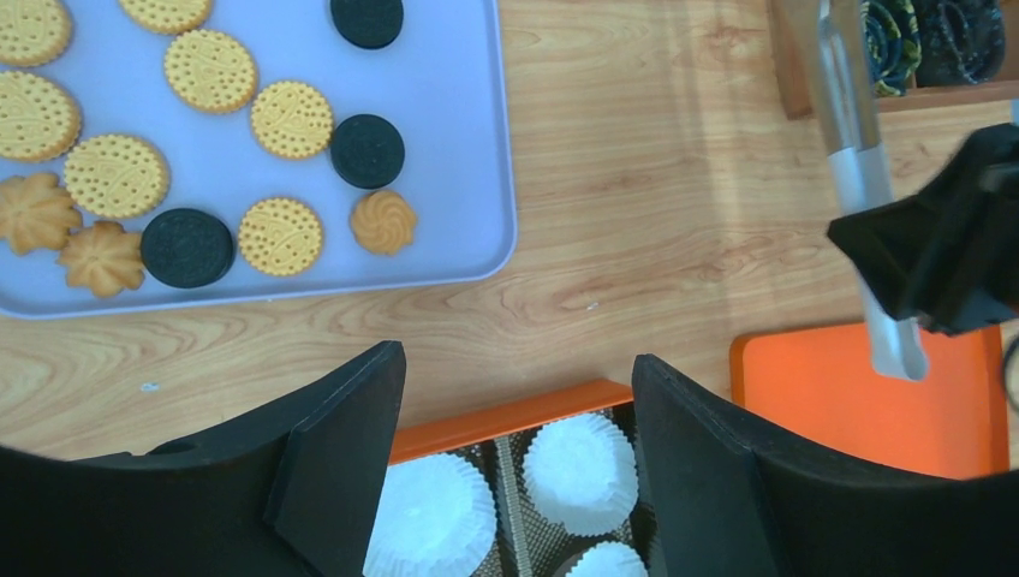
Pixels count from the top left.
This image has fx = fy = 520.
If you read the photo like a line of Hebrew text, does the cookies come before or after the middle?
=> After.
Suppose the picture is shown in a mirror. Does the cookies then appear on the left?
=> No.
